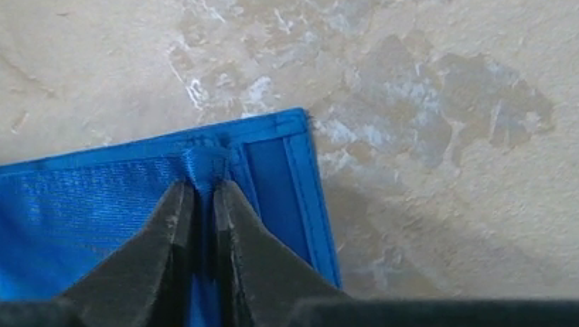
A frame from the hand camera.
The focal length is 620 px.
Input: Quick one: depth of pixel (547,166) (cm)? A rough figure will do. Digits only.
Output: 20
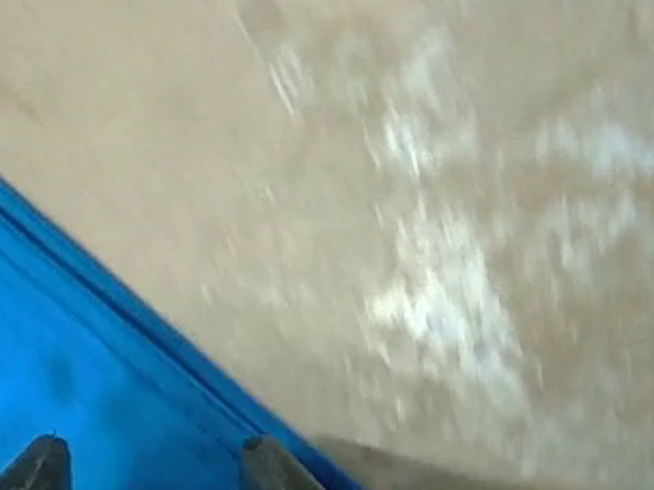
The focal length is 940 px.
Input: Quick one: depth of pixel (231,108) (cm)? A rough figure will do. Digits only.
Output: 16
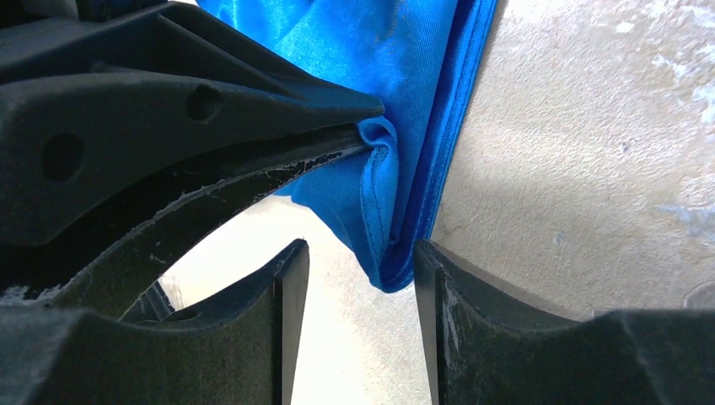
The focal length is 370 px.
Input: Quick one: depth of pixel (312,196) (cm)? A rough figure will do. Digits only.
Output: 16
